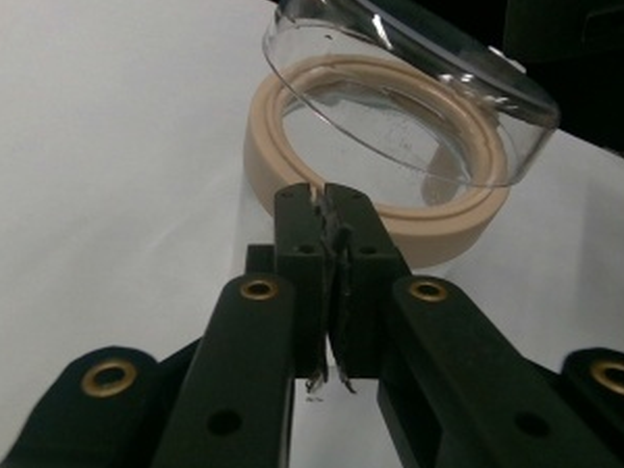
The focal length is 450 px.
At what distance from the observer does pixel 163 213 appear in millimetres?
216

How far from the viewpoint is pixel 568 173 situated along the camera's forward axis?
302 mm

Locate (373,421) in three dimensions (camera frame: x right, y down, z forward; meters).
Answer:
(0.023, 0.072, 0.176)

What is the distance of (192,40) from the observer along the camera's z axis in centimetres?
31.1

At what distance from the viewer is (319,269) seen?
8.3 cm

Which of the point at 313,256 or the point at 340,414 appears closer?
the point at 313,256

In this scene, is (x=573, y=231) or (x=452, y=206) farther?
(x=573, y=231)

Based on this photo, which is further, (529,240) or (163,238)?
(529,240)

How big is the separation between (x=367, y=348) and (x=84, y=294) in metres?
0.144

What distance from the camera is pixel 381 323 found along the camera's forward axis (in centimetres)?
8.2

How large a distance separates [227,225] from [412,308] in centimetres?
16.0

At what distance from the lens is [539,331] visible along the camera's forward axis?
0.219 meters

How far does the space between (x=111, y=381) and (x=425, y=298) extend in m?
0.049

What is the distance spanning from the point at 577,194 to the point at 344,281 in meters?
0.261

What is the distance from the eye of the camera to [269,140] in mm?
123

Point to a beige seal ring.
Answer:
[387,221]

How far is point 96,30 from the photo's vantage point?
297mm

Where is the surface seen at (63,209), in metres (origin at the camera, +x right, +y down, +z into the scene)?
(-0.117, -0.012, 0.206)
